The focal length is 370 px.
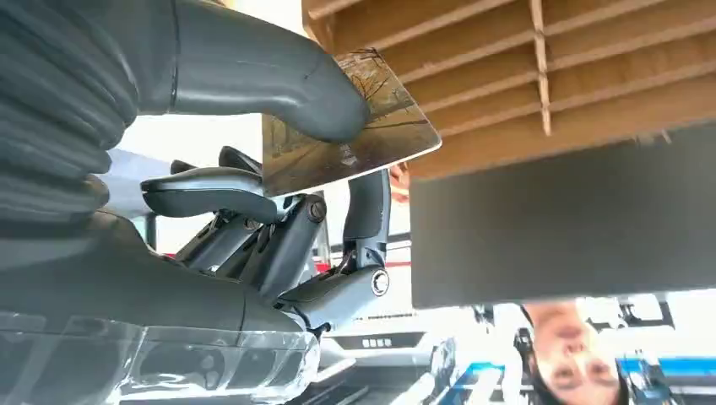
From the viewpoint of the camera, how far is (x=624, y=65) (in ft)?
0.662

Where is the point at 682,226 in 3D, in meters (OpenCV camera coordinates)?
(0.213, 0.014, 0.237)

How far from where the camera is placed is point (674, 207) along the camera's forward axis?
24.2 cm

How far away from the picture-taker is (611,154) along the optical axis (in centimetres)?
26.9

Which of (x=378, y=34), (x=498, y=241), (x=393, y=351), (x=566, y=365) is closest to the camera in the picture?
(x=378, y=34)

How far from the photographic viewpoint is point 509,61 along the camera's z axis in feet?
0.672

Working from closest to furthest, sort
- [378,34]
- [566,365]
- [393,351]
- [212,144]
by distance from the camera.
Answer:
[378,34]
[212,144]
[566,365]
[393,351]

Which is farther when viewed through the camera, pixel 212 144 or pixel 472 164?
pixel 212 144

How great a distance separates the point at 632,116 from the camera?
220mm

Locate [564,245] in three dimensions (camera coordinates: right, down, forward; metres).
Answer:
(0.152, 0.029, 0.268)

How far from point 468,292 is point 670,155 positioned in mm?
170

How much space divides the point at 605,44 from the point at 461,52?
0.071m

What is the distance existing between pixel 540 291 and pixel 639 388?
4.654m

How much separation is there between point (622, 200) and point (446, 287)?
0.467 ft

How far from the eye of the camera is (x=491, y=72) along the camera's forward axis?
0.208 metres

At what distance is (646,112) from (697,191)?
0.072m

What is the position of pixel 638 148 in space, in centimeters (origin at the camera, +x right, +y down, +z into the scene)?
(20.3, -4.1, 26.1)

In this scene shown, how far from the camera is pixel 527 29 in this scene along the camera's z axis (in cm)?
17.9

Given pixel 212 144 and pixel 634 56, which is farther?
pixel 212 144

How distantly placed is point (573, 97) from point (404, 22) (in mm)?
109

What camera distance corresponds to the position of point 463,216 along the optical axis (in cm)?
31.2

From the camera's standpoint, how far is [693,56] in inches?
7.47

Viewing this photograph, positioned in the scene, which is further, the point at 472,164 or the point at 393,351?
the point at 393,351
